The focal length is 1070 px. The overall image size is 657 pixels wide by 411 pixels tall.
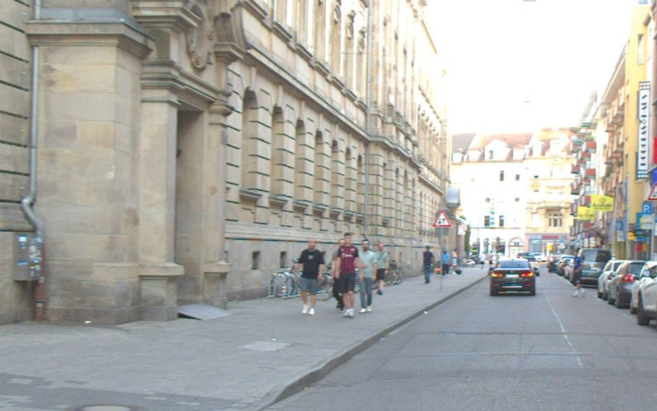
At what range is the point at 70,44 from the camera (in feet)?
61.9

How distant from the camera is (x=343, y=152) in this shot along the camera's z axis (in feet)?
148

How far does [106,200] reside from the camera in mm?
18710

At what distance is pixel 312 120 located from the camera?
127ft

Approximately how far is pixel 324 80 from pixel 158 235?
21653 mm

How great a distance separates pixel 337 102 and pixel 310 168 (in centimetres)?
583

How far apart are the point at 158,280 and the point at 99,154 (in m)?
2.51

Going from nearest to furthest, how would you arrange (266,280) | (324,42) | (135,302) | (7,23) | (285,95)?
1. (7,23)
2. (135,302)
3. (266,280)
4. (285,95)
5. (324,42)

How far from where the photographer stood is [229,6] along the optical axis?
2282 cm

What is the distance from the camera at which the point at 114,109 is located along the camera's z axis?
1878 cm

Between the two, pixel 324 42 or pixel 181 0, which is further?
pixel 324 42

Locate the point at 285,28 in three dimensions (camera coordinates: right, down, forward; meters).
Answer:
(-1.34, -5.37, 34.41)

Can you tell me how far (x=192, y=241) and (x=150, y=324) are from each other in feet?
14.0

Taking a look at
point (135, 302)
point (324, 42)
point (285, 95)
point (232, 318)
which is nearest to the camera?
point (135, 302)

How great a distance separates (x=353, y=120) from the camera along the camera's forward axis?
47756 millimetres

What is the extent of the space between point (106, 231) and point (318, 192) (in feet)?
74.0

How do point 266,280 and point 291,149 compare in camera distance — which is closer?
point 266,280

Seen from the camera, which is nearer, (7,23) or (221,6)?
(7,23)

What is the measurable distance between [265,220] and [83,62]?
1354 cm

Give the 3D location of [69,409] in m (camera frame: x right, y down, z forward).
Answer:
(-2.48, 1.87, 10.41)

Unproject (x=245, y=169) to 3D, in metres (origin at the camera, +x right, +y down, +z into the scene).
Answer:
(-2.38, -0.99, 31.01)

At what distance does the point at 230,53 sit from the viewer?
2317cm

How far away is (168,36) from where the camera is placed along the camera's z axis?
20.0m
